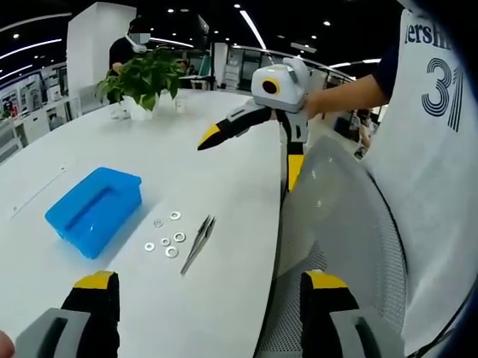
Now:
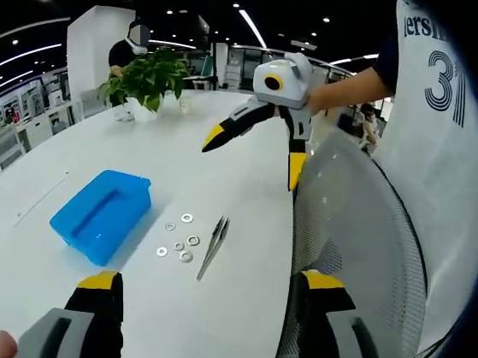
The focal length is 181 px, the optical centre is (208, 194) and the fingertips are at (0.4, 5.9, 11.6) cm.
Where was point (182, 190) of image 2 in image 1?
[172, 188]
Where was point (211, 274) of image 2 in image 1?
[196, 271]
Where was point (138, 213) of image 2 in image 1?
[128, 209]
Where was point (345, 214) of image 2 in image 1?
[335, 218]
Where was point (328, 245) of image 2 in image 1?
[314, 248]
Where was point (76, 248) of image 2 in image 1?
[69, 241]
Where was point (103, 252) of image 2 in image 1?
[95, 246]
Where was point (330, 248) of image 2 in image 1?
[316, 250]
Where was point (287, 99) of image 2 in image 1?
[284, 103]
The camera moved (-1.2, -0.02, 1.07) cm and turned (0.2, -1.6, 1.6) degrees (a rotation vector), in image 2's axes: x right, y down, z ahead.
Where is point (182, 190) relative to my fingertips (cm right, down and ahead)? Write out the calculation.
In image 1: (172, 188)
Lens distortion: small
Without the rotation = (172, 188) rotated by (-0.2, 1.6, -1.6) degrees = (177, 190)
Shift in x = 177 - 182 = -5 px, too small to triangulate
Depth: about 36.8 cm
Right of the camera = (x - centre x) * depth / focal length = (182 - 208) * 36.8 / 181 = -5.3 cm
Down from the camera = (y - centre y) * depth / focal length = (190 - 194) * 36.8 / 181 = -0.8 cm
Offset = (right, down, depth) - fingertips = (-5.3, -0.8, 36.8) - (0.4, 5.9, 11.6) = (-5.7, -6.7, 25.2) cm
Would closing now pinch that exact spot? no
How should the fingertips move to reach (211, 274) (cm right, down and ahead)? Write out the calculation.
In image 1: (196, 271)
Lens distortion: small
Without the rotation = (196, 271) rotated by (-0.2, 1.6, -1.6) degrees = (203, 272)
Shift in x = 203 - 211 = -8 px, too small to triangulate
Depth: about 22.8 cm
Right of the camera: about 0.4 cm
Down from the camera: about 10.9 cm
Offset = (right, down, depth) - fingertips = (0.4, 10.9, 22.8) - (0.4, 5.9, 11.6) = (0.0, 5.0, 11.2) cm
Would closing now pinch that exact spot? no
